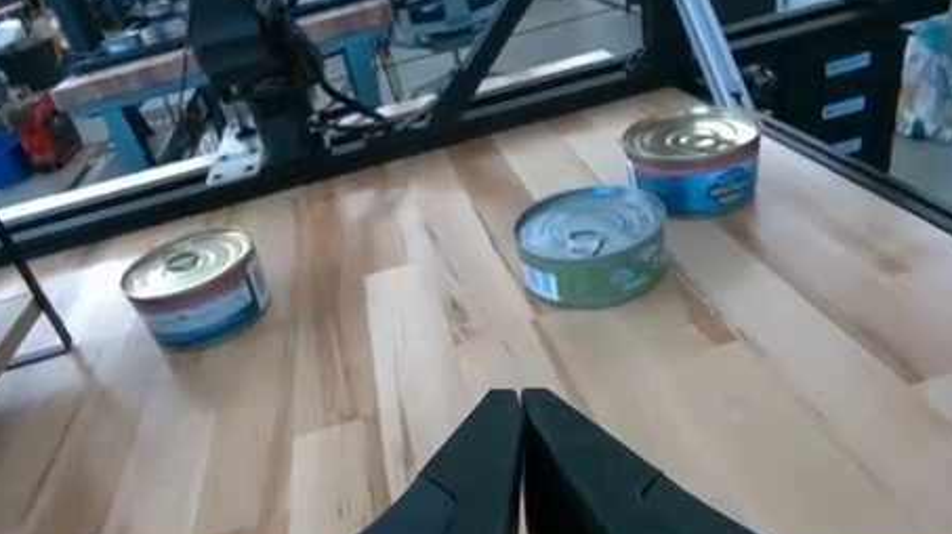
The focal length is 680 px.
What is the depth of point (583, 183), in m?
0.508
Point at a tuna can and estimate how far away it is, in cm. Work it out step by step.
Location: (690, 150)
Edges: (631, 177), (757, 153)
Size in the image = √((757 − 631)² + (177 − 153)²) = 128 px
True size ≈ 7.6 cm
Distance = focal length × true size ÷ size in the image = 680 × 7.6 ÷ 128 = 40.4 cm
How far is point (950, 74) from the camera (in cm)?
256.5
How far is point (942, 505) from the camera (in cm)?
23.3
